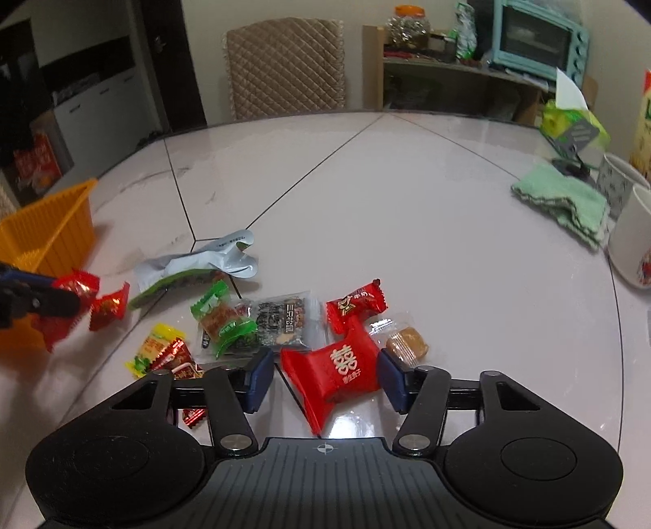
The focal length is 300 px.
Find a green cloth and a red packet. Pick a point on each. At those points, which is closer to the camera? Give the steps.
Green cloth: pixel (577, 206), depth ≈ 23.9 cm
Red packet: pixel (367, 302), depth ≈ 19.5 cm
Compare the depths: 19.5 < 23.9
Closer to the camera: red packet
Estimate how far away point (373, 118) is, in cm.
46.5
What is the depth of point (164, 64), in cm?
210.5
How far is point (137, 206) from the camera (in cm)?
33.6
